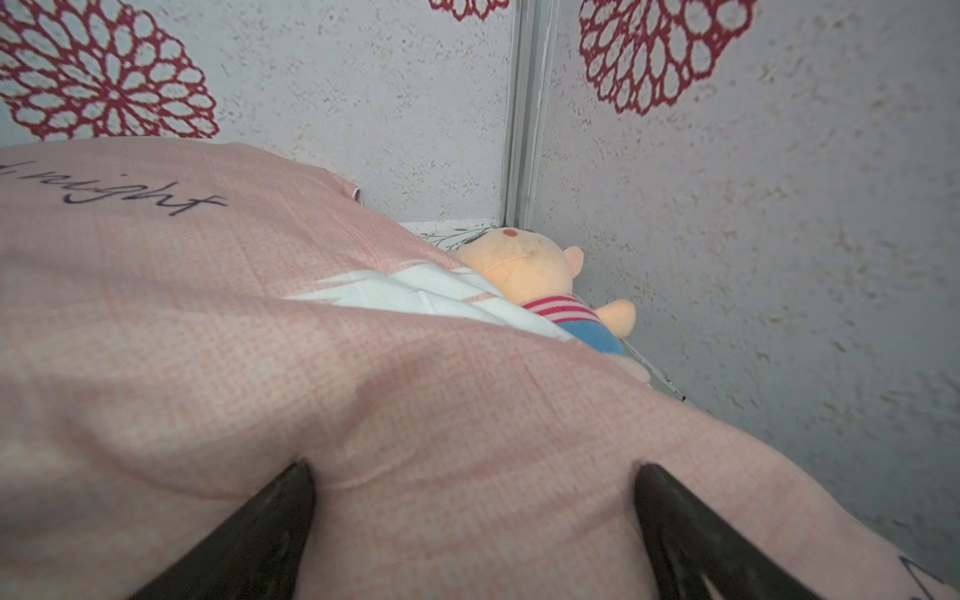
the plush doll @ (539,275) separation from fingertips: 160mm
